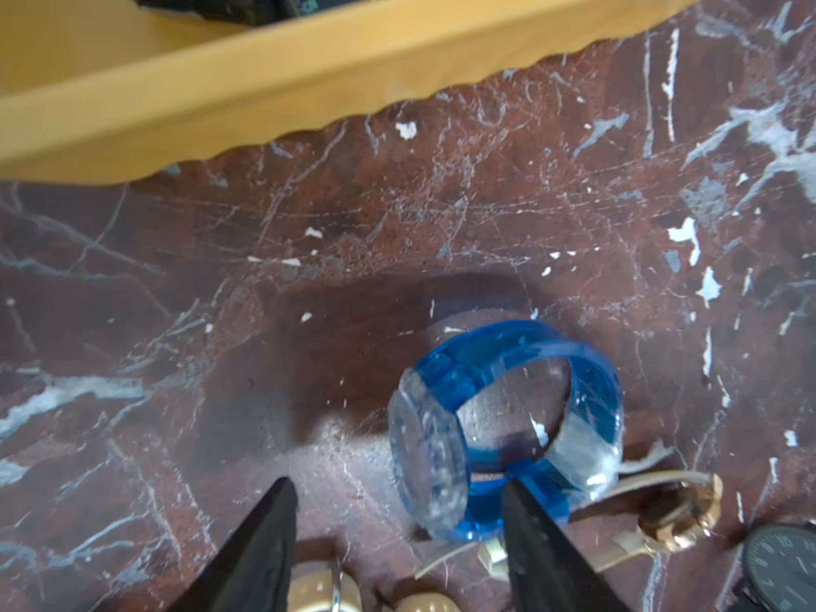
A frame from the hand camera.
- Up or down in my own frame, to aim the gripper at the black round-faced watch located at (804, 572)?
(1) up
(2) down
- (2)
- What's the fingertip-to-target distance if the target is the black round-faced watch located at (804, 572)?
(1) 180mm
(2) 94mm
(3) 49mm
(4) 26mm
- (1)
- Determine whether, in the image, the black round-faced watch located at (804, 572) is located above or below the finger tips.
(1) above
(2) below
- (2)
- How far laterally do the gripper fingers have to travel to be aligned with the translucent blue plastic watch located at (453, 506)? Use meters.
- Right by 0.014m.
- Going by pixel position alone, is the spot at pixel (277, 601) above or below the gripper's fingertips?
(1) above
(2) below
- (2)
